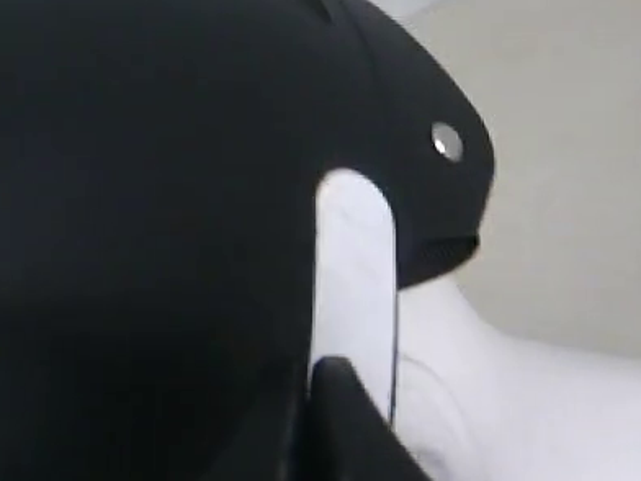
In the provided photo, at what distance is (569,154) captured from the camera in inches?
23.70

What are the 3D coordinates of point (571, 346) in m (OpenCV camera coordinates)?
(0.162, 0.068, 0.528)

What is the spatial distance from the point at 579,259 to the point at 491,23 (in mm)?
324

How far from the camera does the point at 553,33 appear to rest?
2.232ft

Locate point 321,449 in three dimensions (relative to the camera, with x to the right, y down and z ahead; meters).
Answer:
(0.000, 0.024, 0.094)

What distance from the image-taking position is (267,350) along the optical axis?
13.7 cm

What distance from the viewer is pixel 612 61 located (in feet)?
1.954

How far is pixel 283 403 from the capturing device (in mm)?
101

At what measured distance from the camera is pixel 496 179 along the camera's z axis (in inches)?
26.64

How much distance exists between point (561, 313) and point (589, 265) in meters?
0.037

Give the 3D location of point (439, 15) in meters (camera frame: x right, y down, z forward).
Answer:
(0.134, -0.254, 0.903)

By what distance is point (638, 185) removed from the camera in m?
0.526

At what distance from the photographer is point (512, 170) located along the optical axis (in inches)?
25.95

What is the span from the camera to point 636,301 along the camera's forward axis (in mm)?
492
